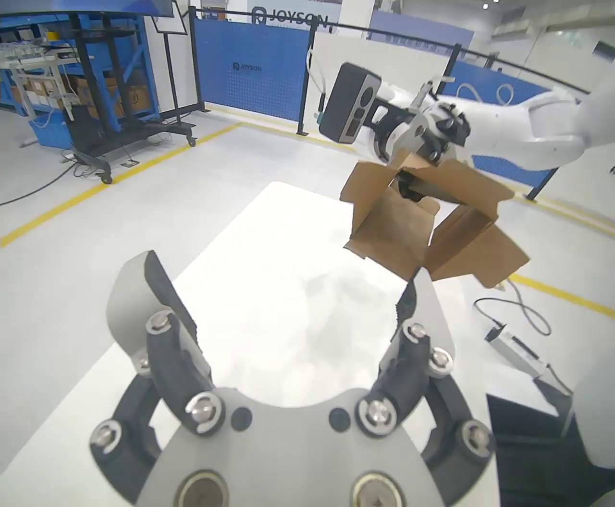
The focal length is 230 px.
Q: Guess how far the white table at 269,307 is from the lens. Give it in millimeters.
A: ~431 millimeters
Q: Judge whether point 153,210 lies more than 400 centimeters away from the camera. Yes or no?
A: no
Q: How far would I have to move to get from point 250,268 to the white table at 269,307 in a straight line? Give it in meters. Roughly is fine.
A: ~0.10 meters
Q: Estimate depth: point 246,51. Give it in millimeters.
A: ~2620 millimeters
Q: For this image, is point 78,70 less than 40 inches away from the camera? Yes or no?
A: no
